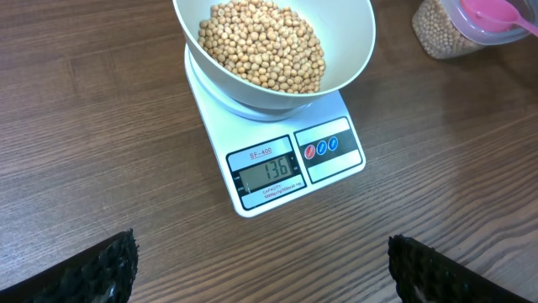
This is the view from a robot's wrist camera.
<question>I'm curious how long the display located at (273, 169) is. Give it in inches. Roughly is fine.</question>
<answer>2 inches.</answer>
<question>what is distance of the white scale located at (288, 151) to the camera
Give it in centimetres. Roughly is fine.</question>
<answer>27 centimetres.</answer>
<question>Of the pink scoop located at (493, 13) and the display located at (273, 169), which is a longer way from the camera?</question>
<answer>The pink scoop.</answer>
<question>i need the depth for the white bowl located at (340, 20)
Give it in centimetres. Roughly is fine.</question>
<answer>26 centimetres.</answer>
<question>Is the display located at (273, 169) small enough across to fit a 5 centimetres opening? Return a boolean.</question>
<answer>True</answer>
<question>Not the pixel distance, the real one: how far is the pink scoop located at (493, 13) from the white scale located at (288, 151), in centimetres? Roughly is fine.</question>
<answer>33 centimetres.</answer>
